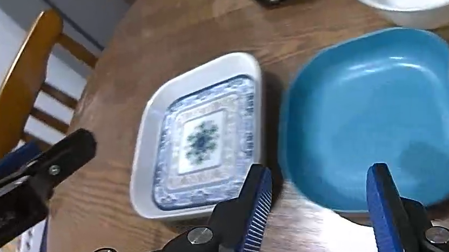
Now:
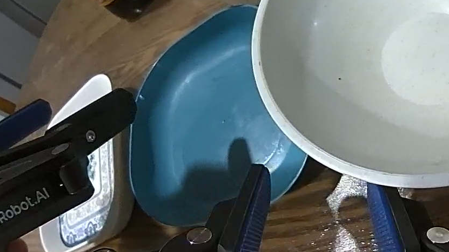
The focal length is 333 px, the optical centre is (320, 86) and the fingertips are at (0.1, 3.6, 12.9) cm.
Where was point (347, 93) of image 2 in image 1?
out of view
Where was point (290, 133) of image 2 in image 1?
out of view
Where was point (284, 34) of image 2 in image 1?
out of view
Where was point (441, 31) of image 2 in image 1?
out of view
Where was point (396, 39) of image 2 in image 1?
out of view
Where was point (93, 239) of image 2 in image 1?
[206, 207]
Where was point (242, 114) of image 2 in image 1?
[398, 124]
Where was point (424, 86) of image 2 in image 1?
out of view
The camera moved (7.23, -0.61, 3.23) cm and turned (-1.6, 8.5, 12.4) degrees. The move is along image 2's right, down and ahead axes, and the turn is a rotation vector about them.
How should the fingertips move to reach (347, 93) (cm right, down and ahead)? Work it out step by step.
Match in image 1: out of view, so can't triangulate
Depth ≈ 15.2 cm
Right of the camera = (x - centre x) × depth / focal length = (347 - 320) × 15.2 / 333 = 1.2 cm
Down from the camera = (y - centre y) × depth / focal length = (93 - 86) × 15.2 / 333 = 0.3 cm
Offset = (right, down, depth) - fingertips = (1.2, 0.3, 15.2) - (0.1, 3.6, 12.9) = (1.1, -3.3, 2.3) cm
Is that point where the fingertips would close? no
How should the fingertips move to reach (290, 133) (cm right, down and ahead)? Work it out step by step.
Match in image 1: out of view, so can't triangulate
Depth ≈ 11.3 cm
Right of the camera = (x - centre x) × depth / focal length = (290 - 320) × 11.3 / 333 = -1.0 cm
Down from the camera = (y - centre y) × depth / focal length = (133 - 86) × 11.3 / 333 = 1.6 cm
Offset = (right, down, depth) - fingertips = (-1.0, 1.6, 11.3) - (0.1, 3.6, 12.9) = (-1.1, -2.0, -1.6) cm
Is that point where the fingertips would close? no
